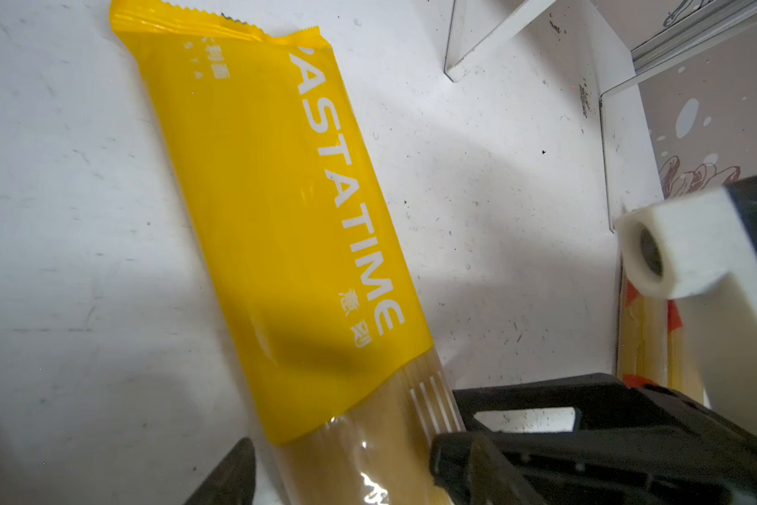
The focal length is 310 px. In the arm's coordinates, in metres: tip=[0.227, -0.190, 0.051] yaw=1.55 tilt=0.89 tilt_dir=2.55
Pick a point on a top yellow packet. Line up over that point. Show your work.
Top yellow packet: pixel (290, 217)
Going straight down, the gripper lands at: (324, 437)
Offset right in the image ≈ -0.019 m
Offset up in the image ≈ 0.074 m
Image right, in the arm's axes = (cos(yaw), sin(yaw)) = (cos(1.55), sin(1.55)) = (0.021, 1.000)
Image up, in the arm's axes = (-sin(yaw), cos(yaw)) = (-1.000, 0.021)
Move = offset right · image right + offset up · image up = -0.019 · (0.021, 1.000) + 0.074 · (-1.000, 0.021) = (-0.074, -0.017) m
New position = tip + move = (0.227, -0.190) + (-0.074, -0.017) = (0.153, -0.207) m
Length of the move = √((-0.074)² + (-0.017)²) = 0.076 m
Already lined up (within 0.02 m)? 0.076 ≥ 0.02, so no
